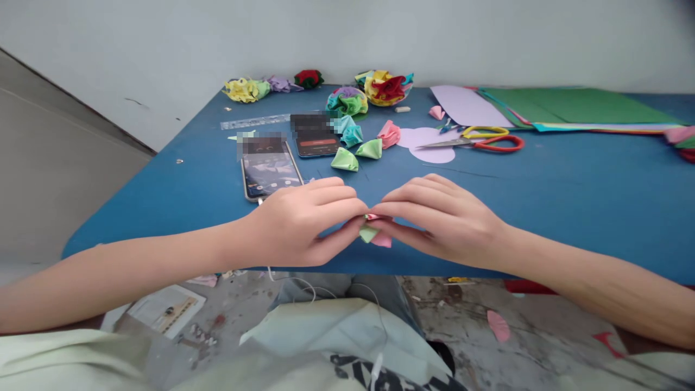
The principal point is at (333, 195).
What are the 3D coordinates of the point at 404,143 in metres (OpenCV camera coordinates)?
(0.132, -0.130, 0.320)

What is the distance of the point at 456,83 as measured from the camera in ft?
1.71

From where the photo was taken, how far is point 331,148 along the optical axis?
29.5 centimetres

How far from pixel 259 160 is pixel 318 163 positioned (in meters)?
0.09

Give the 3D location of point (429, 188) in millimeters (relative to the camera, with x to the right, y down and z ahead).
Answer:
(68, -7, 122)

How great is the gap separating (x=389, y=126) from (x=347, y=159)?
125 millimetres

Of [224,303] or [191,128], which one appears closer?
[191,128]

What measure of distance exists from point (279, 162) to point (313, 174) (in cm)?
5.9

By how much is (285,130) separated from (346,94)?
156 mm

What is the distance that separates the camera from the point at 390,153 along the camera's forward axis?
301 millimetres

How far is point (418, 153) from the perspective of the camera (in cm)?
30.3

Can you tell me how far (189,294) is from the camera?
87.9 centimetres

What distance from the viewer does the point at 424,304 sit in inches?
34.23

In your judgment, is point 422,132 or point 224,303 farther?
point 224,303

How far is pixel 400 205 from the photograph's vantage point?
12.5cm

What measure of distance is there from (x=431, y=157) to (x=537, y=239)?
20.8 cm

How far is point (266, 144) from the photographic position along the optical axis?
29.2cm

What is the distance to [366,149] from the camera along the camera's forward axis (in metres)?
0.27

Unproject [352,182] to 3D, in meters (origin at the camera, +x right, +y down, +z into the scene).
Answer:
(0.029, -0.025, 0.256)

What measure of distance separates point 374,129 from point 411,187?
283 millimetres
